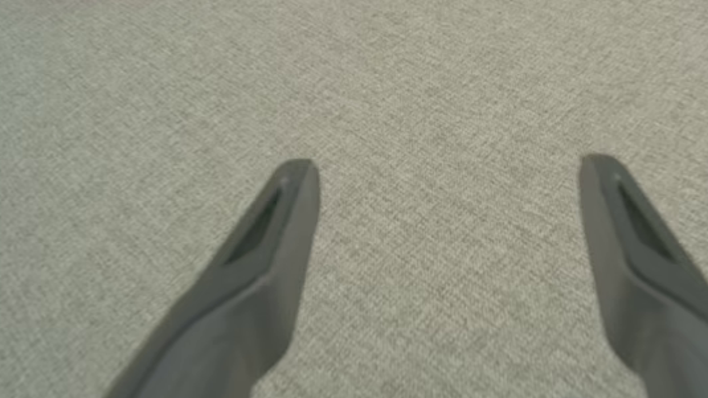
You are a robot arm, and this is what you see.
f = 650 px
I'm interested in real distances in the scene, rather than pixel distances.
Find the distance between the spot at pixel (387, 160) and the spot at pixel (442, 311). 5.7 cm.
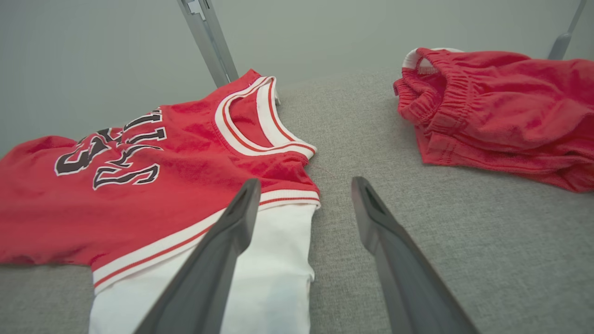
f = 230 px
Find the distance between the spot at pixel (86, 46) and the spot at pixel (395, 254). 85.1 cm.
